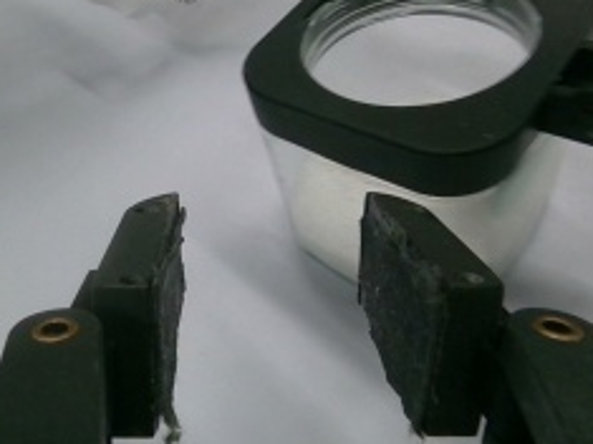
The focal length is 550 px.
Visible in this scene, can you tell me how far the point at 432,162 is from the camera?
11.7cm

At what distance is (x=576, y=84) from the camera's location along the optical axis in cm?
12.3

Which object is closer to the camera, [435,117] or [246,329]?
[435,117]

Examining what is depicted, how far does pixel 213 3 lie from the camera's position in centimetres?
32.0

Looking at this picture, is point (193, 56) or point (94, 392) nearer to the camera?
point (94, 392)

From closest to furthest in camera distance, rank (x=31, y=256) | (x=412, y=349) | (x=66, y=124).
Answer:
(x=412, y=349)
(x=31, y=256)
(x=66, y=124)

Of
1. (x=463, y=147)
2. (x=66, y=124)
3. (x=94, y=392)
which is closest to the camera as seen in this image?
(x=94, y=392)

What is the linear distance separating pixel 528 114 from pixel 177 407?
0.13m

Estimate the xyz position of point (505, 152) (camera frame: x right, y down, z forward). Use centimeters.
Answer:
(4.2, -1.4, 11.8)

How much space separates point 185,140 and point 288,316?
0.11 meters

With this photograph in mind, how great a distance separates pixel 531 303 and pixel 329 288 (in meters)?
0.06

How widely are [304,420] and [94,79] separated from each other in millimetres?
221

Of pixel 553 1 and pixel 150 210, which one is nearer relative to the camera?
pixel 150 210

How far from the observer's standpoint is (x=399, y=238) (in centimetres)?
8.8

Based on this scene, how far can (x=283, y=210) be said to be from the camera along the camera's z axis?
21.7cm

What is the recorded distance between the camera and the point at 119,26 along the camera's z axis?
0.33 metres

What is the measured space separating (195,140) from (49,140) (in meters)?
0.08

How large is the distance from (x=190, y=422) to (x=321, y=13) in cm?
12.9

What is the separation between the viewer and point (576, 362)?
0.07 m

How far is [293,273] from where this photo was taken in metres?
0.20

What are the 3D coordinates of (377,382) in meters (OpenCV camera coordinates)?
(0.024, 0.048, 0.171)

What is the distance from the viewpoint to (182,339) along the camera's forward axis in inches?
7.46

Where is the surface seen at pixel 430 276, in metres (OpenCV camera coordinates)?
(0.018, 0.007, 0.076)
